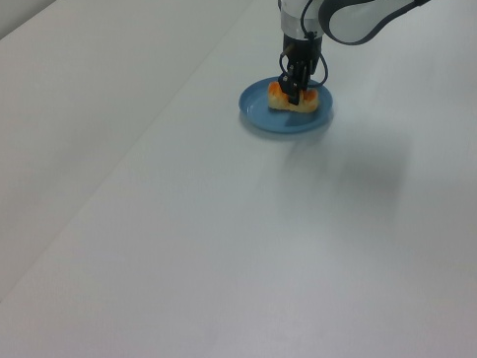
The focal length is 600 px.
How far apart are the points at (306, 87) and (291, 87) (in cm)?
9.5
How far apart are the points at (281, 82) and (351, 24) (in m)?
0.248
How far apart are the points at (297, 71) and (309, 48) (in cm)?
5.9
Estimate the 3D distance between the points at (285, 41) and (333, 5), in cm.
19.9
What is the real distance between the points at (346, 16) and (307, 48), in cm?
18.6
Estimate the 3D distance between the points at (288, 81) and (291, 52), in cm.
5.4
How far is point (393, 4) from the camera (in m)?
0.921
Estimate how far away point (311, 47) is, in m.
1.121
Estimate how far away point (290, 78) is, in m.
1.150
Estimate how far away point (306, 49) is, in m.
1.121
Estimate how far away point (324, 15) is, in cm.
96.5
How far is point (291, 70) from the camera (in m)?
1.156
